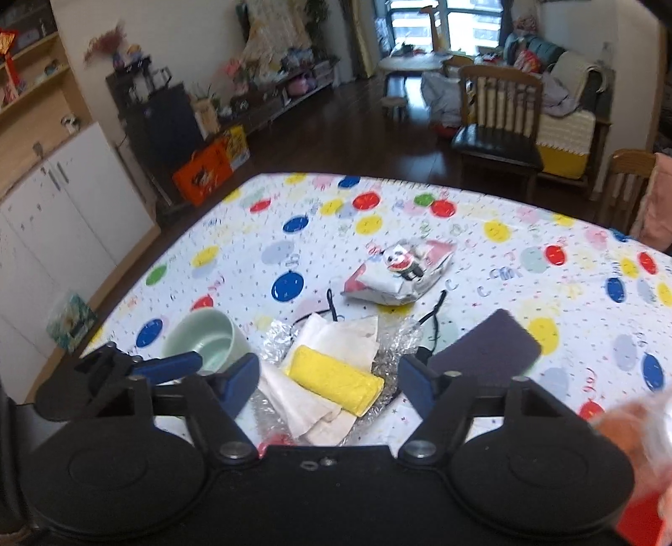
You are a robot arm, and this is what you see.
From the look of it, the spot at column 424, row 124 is 7.7 feet from the camera.
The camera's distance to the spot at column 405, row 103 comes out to 8.1 feet.
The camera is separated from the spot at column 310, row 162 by 7.2 feet.
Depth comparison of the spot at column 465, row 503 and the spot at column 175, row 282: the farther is the spot at column 175, row 282.
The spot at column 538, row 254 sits 1.2 feet from the camera.
